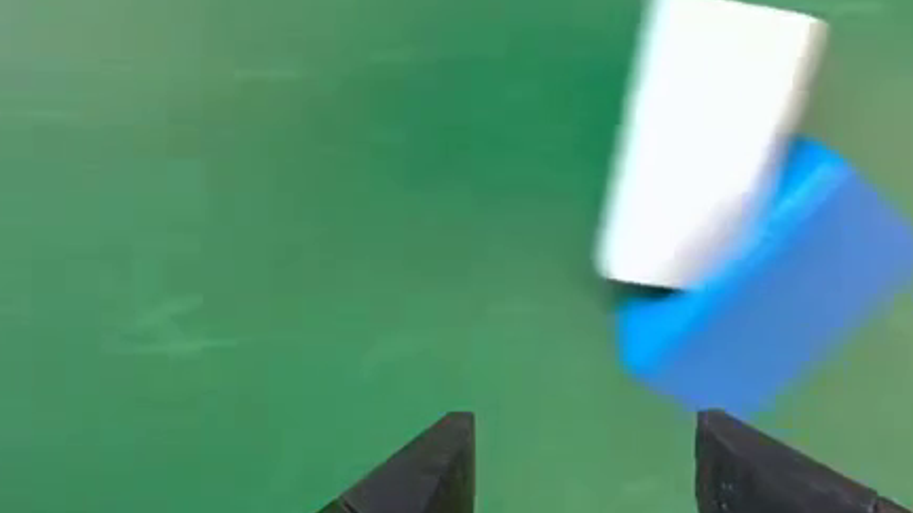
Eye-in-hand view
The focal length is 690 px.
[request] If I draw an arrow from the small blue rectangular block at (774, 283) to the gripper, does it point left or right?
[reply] Left
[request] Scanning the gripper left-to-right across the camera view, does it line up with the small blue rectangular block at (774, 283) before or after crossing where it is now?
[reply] After
